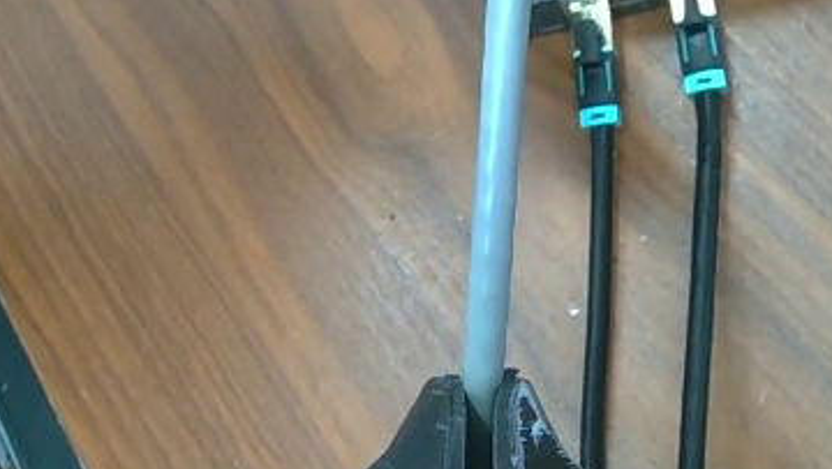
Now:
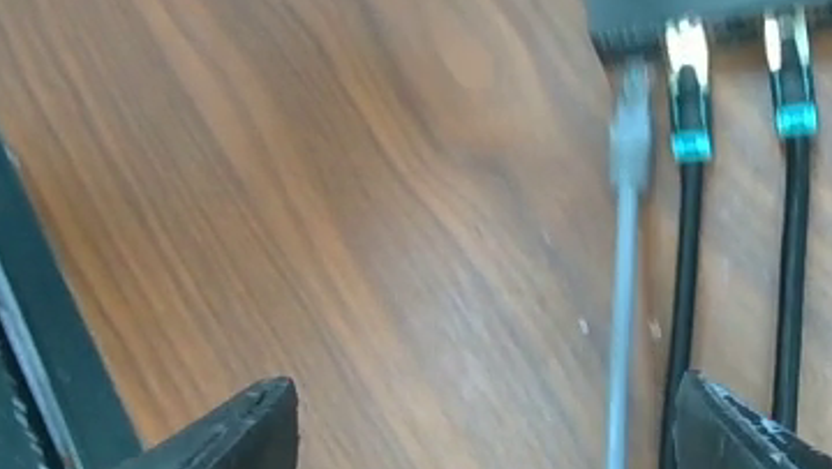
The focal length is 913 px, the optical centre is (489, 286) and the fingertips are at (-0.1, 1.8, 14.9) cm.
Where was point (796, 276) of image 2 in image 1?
[707, 245]
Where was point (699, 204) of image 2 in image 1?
[611, 175]
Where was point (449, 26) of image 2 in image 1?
[359, 9]
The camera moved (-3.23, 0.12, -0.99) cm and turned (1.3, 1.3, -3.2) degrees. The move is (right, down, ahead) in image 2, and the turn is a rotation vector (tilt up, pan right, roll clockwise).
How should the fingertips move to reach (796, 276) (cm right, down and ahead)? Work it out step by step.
Match in image 1: (707, 245)
Lens distortion: small
Corrected for the turn = (707, 245) rotated by (-1.3, -1.3, 3.2) degrees = (686, 277)
Disparity in x = 686 - 796 = -110 px
Pixels from centre = 686 - 489 = 197 px
Depth = (focal length * move right - pixels from centre * move ahead) / disparity = (913 * (-3.23) - 197 * (-0.99)) / (-110) = (-2948.99 - (-195.03)) / (-110) = -2753.96 / (-110) = 25.0 cm
Right of the camera = (x - centre x) * depth / focal length = (796 - 489) * 25.0 / 913 = 8.4 cm
Down from the camera = (y - centre y) * depth / focal length = (276 - 286) * 25.0 / 913 = -0.3 cm
Offset = (right, down, depth) - fingertips = (8.4, -0.3, 25.0) - (-0.1, 1.8, 14.9) = (8.5, -2.1, 10.1) cm
Between the fingers? no
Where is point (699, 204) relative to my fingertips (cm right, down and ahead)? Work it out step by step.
Match in image 1: (611, 175)
Lens distortion: small
Corrected for the turn = (611, 175) rotated by (-1.3, -1.3, 3.2) degrees = (595, 203)
Disparity in x = 595 - 699 = -104 px
Pixels from centre = 595 - 489 = 106 px
Depth = (focal length * move right - pixels from centre * move ahead) / disparity = (913 * (-3.23) - 106 * (-0.99)) / (-104) = (-2948.99 - (-104.94)) / (-104) = -2844.05 / (-104) = 27.3 cm
Right of the camera = (x - centre x) * depth / focal length = (699 - 489) * 27.3 / 913 = 6.3 cm
Down from the camera = (y - centre y) * depth / focal length = (204 - 286) * 27.3 / 913 = -2.5 cm
Offset = (right, down, depth) - fingertips = (6.3, -2.5, 27.3) - (-0.1, 1.8, 14.9) = (6.4, -4.3, 12.4) cm
Between the fingers? no
